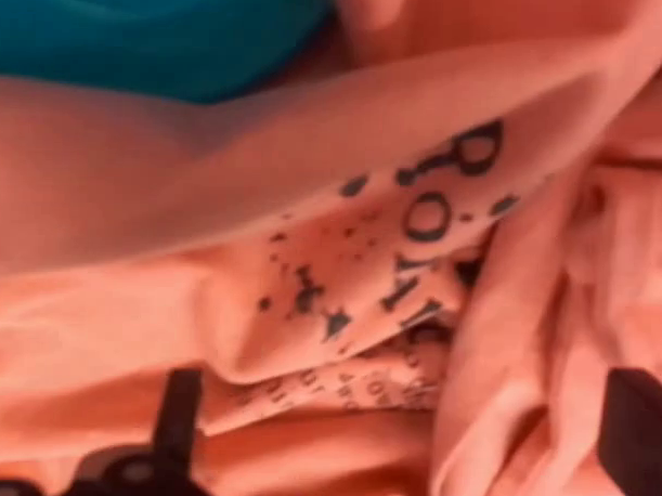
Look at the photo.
Q1. Which one is closer up, the surface at (390, 431) or the surface at (195, 113)?
A1. surface at (195, 113)

Q2. Which has the lower depth value, the surface at (29, 391) or the surface at (364, 115)?
A2. surface at (364, 115)

Q3. What's the depth of the surface at (319, 152) in this frame (centimetres)? Just the number.
A3. 15.4

Q4. how about the surface at (483, 21), is it farther than 6.5 cm from the camera
A4. yes

